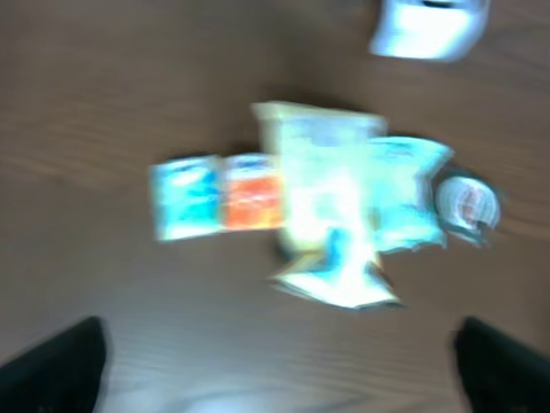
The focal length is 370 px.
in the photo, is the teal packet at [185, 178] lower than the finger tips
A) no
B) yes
A)
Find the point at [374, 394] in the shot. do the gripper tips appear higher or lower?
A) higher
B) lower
A)
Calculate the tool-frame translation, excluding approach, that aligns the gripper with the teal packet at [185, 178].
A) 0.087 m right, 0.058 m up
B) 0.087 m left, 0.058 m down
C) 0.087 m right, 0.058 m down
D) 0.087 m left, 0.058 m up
B)
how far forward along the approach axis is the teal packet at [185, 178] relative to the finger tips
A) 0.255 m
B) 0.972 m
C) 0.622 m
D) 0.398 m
A)
